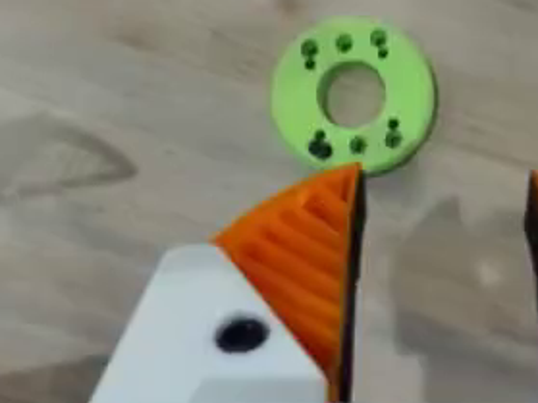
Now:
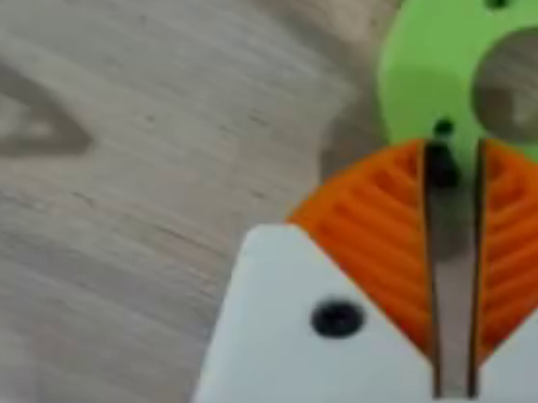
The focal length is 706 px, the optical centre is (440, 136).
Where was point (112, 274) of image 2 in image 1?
[147, 247]
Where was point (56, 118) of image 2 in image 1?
[118, 160]
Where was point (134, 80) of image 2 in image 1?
[158, 135]
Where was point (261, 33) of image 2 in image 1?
[224, 101]
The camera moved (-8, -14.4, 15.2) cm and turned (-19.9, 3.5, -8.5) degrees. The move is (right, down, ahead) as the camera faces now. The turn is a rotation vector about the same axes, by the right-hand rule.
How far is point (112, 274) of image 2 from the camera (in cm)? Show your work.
Match in image 1: (147, 247)
Lens distortion: small
With the camera's turn undone = (147, 247) rotated by (19.9, -3.5, 8.5) degrees = (94, -51)
Disparity in y = -51 - 274 = -325 px
Pixels from centre = -51 - 136 = -187 px
Depth = (focal length × move down - pixels from centre × move ahead) / disparity = (706 × (-14.4) - (-187) × 15.2) / (-325) = (-10166.4 - (-2842.4)) / (-325) = -7324 / (-325) = 22.5 cm
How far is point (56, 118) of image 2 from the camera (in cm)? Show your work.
Match in image 1: (118, 160)
Lens distortion: small
With the camera's turn undone = (118, 160) rotated by (19.9, -3.5, 8.5) degrees = (61, -153)
Disparity in y = -153 - 118 = -271 px
Pixels from centre = -153 - 136 = -289 px
Depth = (focal length × move down - pixels from centre × move ahead) / disparity = (706 × (-14.4) - (-289) × 15.2) / (-271) = (-10166.4 - (-4392.8)) / (-271) = -5773.6 / (-271) = 21.3 cm
